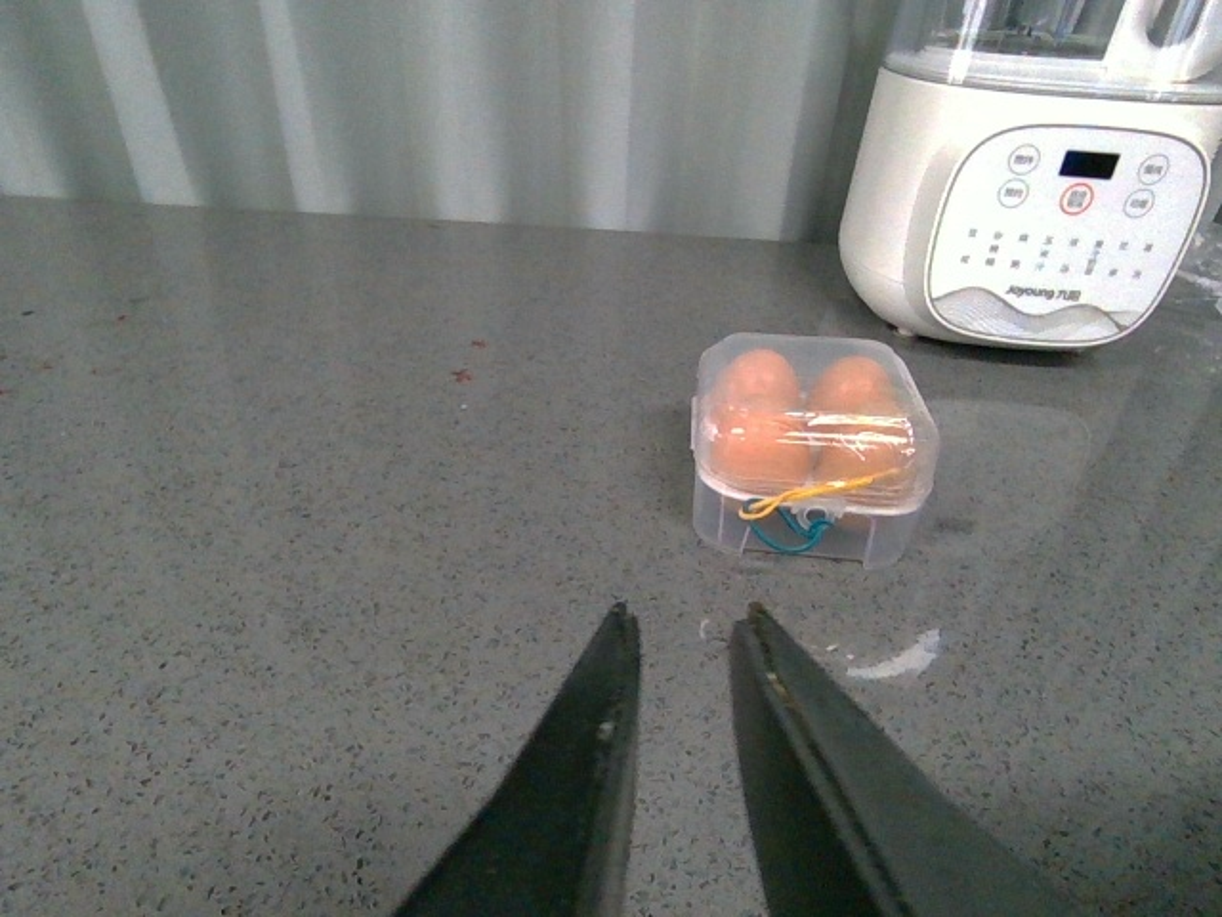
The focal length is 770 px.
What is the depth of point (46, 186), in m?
0.754
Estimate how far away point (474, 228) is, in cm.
73.4
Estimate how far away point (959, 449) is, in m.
0.420
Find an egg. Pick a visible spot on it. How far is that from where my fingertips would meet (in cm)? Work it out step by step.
Where the fingertips would meet: pixel (676, 630), depth ~ 10.2 cm
Egg: pixel (757, 447), depth ~ 30.7 cm
Forward = object depth - fingertip depth = 30.7 - 10.2 = 20.5 cm
Right of the fingertips ~ 5.0 cm
Down from the fingertips ~ -3.0 cm
Straight-line distance = sqrt(forward**2 + right**2 + down**2) = sqrt(20.5**2 + 5.0**2 + (-3.0)**2) = 21.3 cm
